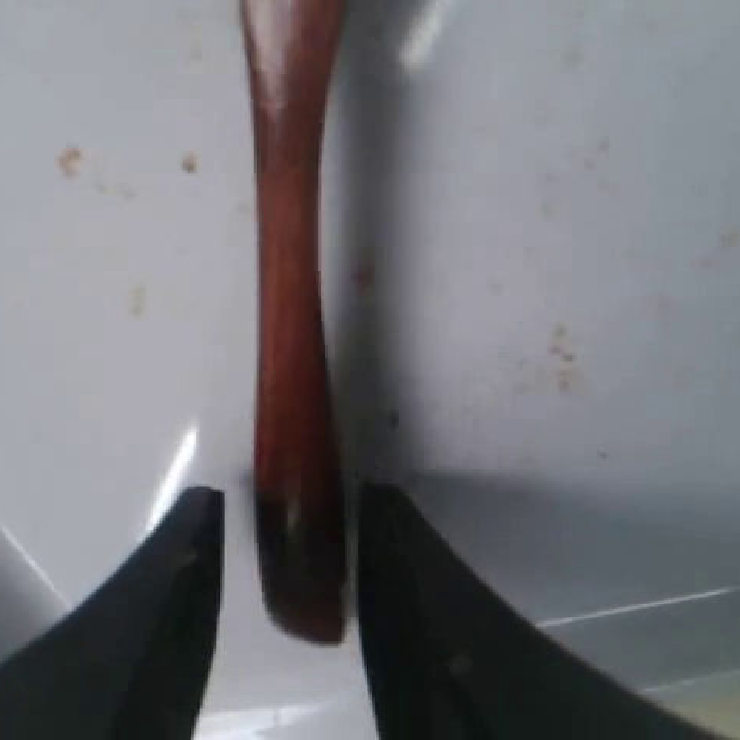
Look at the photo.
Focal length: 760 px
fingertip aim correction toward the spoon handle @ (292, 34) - 0.000 m to the left, then 0.074 m up
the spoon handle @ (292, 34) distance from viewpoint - 0.084 m
